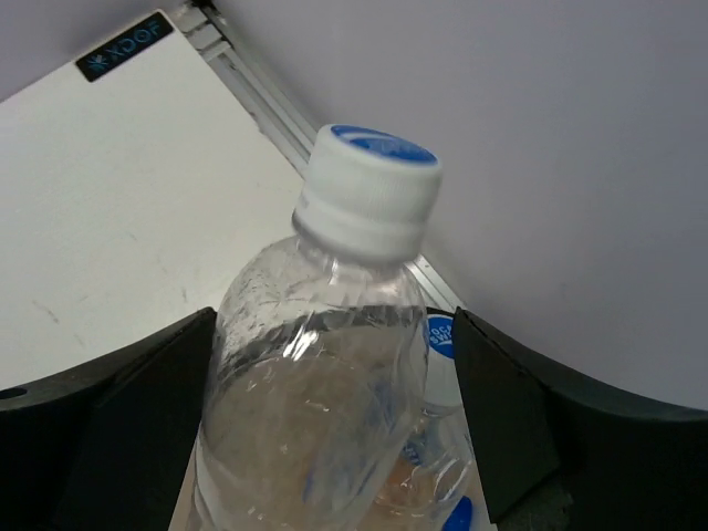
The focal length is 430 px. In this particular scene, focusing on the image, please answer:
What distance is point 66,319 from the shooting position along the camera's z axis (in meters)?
0.416

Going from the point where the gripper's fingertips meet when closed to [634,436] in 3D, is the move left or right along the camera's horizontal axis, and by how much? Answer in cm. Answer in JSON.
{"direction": "right", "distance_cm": 4.2}

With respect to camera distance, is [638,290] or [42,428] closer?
[42,428]

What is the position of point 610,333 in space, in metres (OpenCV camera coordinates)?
(0.171, 0.041, 0.288)

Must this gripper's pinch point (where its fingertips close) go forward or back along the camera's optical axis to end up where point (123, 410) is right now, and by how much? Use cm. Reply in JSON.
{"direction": "back", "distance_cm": 6.2}

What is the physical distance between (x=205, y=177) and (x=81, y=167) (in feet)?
0.424

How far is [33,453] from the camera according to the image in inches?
2.50

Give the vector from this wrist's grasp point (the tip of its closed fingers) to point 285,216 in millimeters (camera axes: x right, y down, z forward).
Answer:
(-64, -74, 298)

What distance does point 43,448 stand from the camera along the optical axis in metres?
0.066

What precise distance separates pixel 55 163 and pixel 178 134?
0.422 feet

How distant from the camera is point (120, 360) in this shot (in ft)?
0.314

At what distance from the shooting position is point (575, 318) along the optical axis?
12.21 inches

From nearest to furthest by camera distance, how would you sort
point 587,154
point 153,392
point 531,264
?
point 153,392, point 587,154, point 531,264

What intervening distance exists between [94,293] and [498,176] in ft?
1.265

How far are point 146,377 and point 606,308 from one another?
0.893 ft

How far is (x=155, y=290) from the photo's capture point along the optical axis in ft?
1.397

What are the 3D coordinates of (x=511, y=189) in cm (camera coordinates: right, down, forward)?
(10.0, -5.2, 27.4)

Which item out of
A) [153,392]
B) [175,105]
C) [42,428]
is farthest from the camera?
[175,105]

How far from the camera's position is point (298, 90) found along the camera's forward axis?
1.545 ft

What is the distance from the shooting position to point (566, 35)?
0.574 feet

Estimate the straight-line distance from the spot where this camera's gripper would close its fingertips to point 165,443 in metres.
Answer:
0.064

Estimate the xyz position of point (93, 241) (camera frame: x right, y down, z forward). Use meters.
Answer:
(-0.262, -0.031, 0.432)

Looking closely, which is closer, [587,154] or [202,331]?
[202,331]

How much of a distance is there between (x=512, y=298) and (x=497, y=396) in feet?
0.929

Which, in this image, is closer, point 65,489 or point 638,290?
point 65,489

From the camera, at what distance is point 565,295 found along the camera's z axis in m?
0.302

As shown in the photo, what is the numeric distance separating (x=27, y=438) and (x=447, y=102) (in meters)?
0.266
